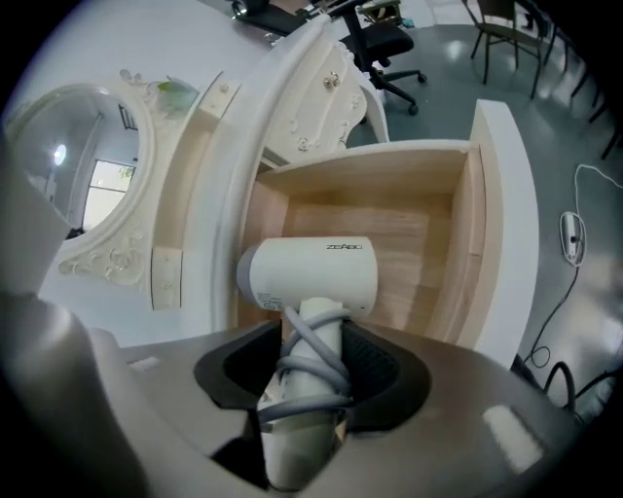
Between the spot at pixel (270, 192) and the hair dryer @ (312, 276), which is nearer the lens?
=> hair dryer @ (312, 276)
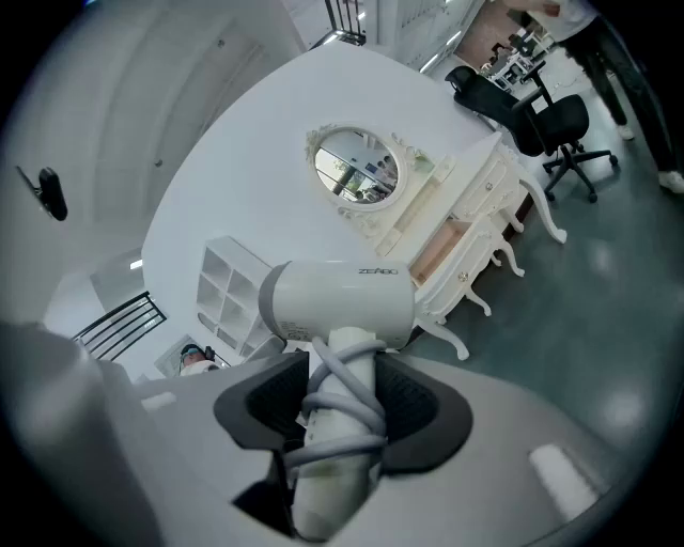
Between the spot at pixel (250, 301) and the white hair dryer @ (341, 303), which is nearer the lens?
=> white hair dryer @ (341, 303)
